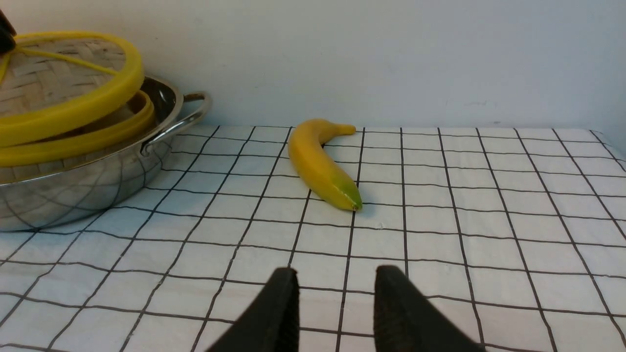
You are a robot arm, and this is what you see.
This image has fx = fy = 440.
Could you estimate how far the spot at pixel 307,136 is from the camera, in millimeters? Roughly 502 millimeters from the viewpoint.
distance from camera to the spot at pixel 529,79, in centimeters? Roughly 55.2 centimeters.
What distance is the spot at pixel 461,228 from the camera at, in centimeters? Close to 41.0 centimeters.
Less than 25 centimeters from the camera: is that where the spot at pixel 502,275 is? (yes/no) no
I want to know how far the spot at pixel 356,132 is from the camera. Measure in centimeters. About 58.5 centimeters from the camera.
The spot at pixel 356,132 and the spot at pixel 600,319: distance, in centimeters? Roughly 34.9 centimeters.
